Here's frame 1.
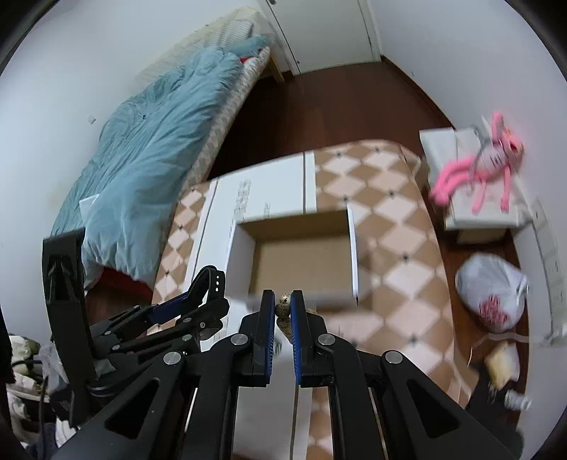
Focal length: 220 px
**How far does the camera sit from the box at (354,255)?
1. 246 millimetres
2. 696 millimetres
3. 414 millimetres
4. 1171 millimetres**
1

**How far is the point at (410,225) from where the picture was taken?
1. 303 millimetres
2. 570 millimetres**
1

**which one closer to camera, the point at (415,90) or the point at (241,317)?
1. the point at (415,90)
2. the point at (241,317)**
2

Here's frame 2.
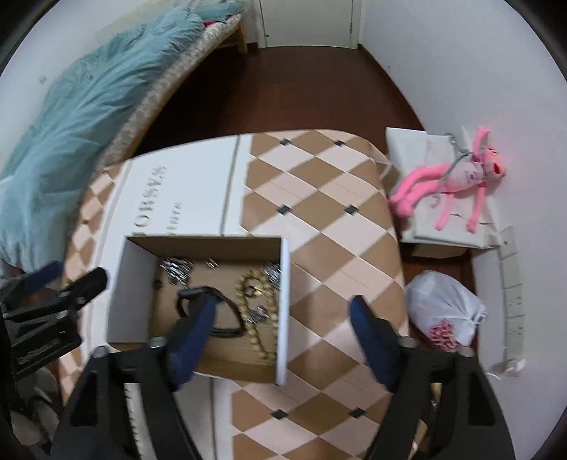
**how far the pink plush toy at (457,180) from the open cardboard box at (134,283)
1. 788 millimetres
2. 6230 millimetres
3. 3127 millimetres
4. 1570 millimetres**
1

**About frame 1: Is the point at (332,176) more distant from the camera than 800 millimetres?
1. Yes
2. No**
2

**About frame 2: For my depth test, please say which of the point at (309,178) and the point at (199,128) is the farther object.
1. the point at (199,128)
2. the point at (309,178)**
1

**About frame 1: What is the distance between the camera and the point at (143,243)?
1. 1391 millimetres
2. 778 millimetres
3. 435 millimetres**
3

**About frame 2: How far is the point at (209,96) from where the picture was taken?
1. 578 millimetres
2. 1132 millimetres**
2

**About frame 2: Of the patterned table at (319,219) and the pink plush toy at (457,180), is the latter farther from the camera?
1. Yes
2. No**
1

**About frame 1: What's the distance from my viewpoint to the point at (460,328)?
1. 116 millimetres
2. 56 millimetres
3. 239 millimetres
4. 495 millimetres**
4

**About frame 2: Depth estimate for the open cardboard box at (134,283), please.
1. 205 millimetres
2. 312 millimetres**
1

